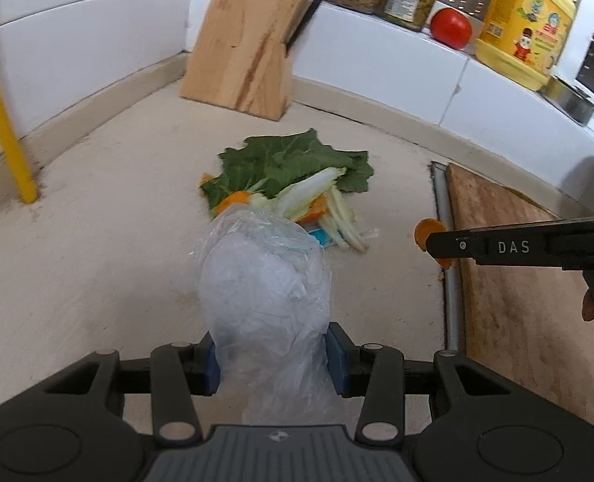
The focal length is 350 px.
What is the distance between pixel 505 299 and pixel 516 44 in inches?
14.42

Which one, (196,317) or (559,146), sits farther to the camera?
(559,146)

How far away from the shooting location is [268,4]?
1.131 ft

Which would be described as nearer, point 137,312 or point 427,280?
point 137,312

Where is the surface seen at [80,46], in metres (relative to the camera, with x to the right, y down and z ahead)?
(-0.238, -0.222, 0.287)

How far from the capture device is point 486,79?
422 millimetres

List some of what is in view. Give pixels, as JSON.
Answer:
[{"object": "clear plastic bag", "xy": [271, 298]}]

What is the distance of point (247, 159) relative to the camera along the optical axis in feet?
1.153

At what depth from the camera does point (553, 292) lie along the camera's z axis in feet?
1.006

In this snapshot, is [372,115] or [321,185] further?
[372,115]

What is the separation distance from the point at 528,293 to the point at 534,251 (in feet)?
0.684

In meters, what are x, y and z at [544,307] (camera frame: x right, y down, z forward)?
(0.256, 0.066, 0.285)

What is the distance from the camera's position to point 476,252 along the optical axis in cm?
17.1

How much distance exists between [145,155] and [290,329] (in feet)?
0.957

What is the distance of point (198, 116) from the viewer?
1.392 feet

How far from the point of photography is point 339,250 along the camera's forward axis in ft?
0.993

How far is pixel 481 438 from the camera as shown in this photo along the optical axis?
0.053 m

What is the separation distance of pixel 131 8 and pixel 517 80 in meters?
0.557
